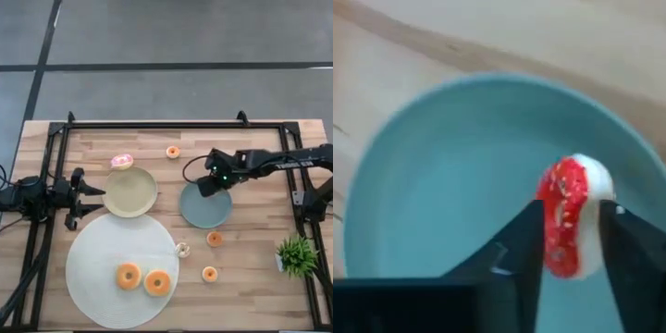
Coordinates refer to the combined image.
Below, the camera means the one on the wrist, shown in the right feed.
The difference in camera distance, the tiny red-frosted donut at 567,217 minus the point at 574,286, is -4.4 centimetres.
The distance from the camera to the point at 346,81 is 20.2 centimetres.
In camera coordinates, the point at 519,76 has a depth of 15.3 centimetres.
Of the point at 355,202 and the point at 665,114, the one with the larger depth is the point at 355,202.
